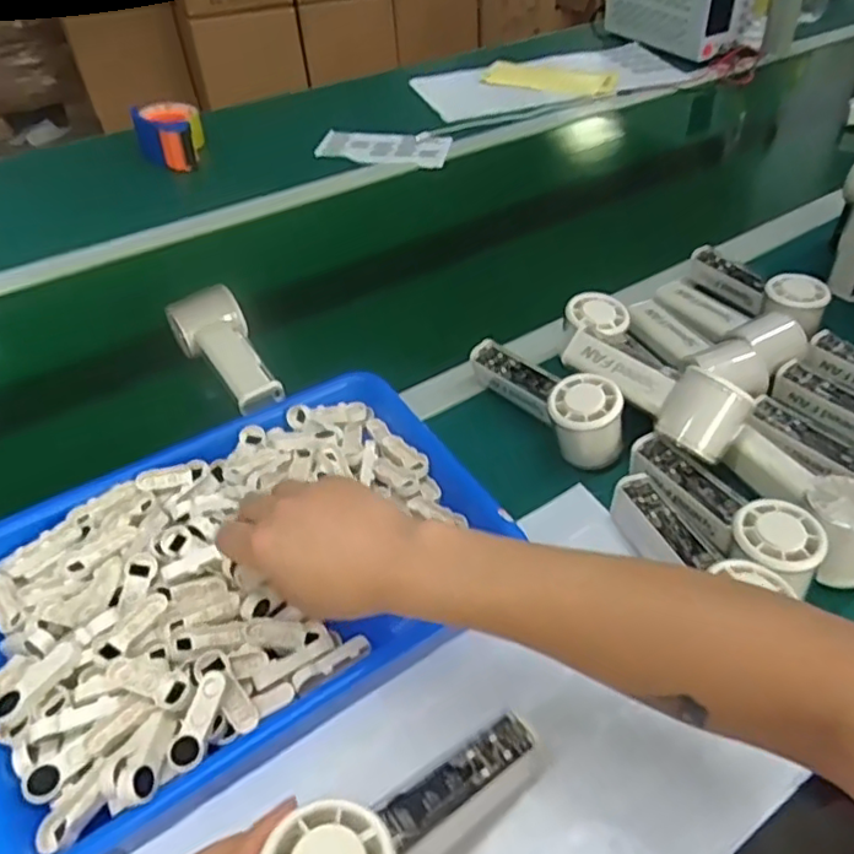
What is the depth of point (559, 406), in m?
0.562
